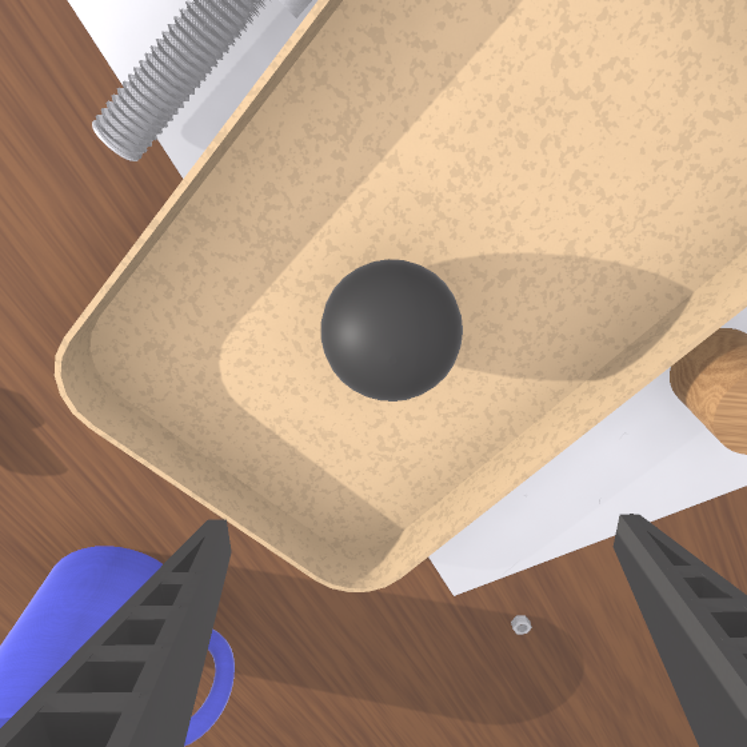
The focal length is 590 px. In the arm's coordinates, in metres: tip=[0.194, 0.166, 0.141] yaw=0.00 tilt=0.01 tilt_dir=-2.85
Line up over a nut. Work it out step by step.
Nut: at (523, 623)
Spot straight below the gripper: (406, 367)
Offset right in the image ≈ 0.073 m
Offset up in the image ≈ -0.191 m
Image right, in the arm's axes = (cos(yaw), sin(yaw)) = (cos(0.00), sin(0.00)) = (1.000, 0.000)
Image up, in the arm's axes = (-sin(yaw), cos(yaw)) = (0.000, 1.000)
Move = offset right × image right + offset up × image up = 0.073 × (1.000, 0.000) + (-0.191) × (0.000, 1.000) = (0.073, -0.191) m
Target = tip + move = (0.194, 0.166) + (0.073, -0.191) = (0.267, -0.025) m
Distance to move = √(0.073² + (-0.191)²) = 0.204 m
Already lined up (within 0.02 m)? 0.204 ≥ 0.02, so no
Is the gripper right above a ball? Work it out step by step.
Ball: at (391, 330)
Spot straight below the gripper: (406, 367)
Offset right in the image ≈ -0.005 m
Offset up in the image ≈ 0.014 m
Image right, in the arm's axes = (cos(yaw), sin(yaw)) = (cos(0.00), sin(0.00)) = (1.000, 0.000)
Image up, in the arm's axes = (-sin(yaw), cos(yaw)) = (0.000, 1.000)
Move = offset right × image right + offset up × image up = -0.005 × (1.000, 0.000) + 0.014 × (0.000, 1.000) = (-0.005, 0.014) m
Target = tip + move = (0.194, 0.166) + (-0.005, 0.014) = (0.189, 0.180) m
Distance to move = √((-0.005)² + 0.014²) = 0.015 m
Lined up (within 0.02 m)? 0.015 < 0.02, so yes
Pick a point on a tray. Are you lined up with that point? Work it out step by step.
Tray: at (460, 178)
Spot straight below the gripper: (406, 367)
Offset right in the image ≈ 0.024 m
Offset up in the image ≈ 0.058 m
Image right, in the arm's axes = (cos(yaw), sin(yaw)) = (cos(0.00), sin(0.00)) = (1.000, 0.000)
Image up, in the arm's axes = (-sin(yaw), cos(yaw)) = (0.000, 1.000)
Move = offset right × image right + offset up × image up = 0.024 × (1.000, 0.000) + 0.058 × (0.000, 1.000) = (0.024, 0.058) m
Target = tip + move = (0.194, 0.166) + (0.024, 0.058) = (0.218, 0.224) m
Distance to move = √(0.024² + 0.058²) = 0.063 m
Lined up (within 0.02 m)? 0.063 ≥ 0.02, so no
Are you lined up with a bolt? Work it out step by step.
Bolt: at (175, 72)
Spot straight below the gripper: (406, 367)
Offset right in the image ≈ -0.078 m
Offset up in the image ≈ 0.097 m
Image right, in the arm's axes = (cos(yaw), sin(yaw)) = (cos(0.00), sin(0.00)) = (1.000, 0.000)
Image up, in the arm's axes = (-sin(yaw), cos(yaw)) = (0.000, 1.000)
Move = offset right × image right + offset up × image up = -0.078 × (1.000, 0.000) + 0.097 × (0.000, 1.000) = (-0.078, 0.097) m
Target = tip + move = (0.194, 0.166) + (-0.078, 0.097) = (0.116, 0.263) m
Distance to move = √((-0.078)² + 0.097²) = 0.124 m
Lined up (within 0.02 m)? 0.124 ≥ 0.02, so no
